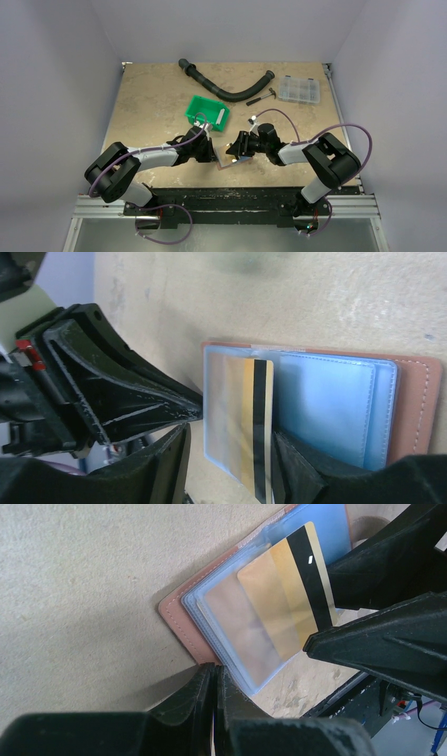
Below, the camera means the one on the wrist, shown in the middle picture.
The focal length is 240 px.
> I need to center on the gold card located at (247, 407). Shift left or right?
Right.
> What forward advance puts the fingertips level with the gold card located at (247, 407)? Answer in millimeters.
6 millimeters or so.
